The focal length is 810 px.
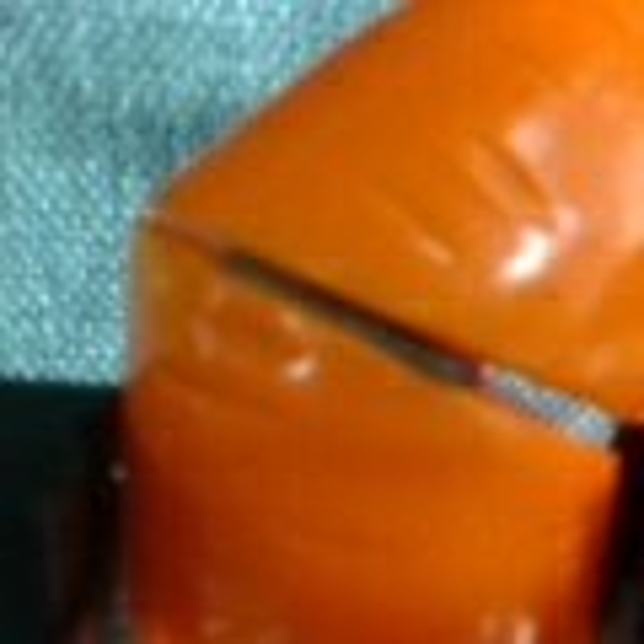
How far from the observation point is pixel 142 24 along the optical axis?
0.106m

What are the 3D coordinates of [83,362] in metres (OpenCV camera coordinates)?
(-0.039, 0.002, 0.118)

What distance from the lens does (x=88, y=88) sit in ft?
0.352

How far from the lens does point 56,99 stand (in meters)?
0.107

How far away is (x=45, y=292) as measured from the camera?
114 millimetres

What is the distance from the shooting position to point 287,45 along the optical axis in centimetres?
10.9

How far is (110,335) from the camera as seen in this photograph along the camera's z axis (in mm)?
117

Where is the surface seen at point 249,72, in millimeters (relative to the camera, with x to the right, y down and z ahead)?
(-13, -37, 109)

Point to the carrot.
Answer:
[367, 432]

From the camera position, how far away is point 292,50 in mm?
109

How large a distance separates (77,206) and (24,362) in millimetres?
24

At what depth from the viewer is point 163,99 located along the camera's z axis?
0.109 m
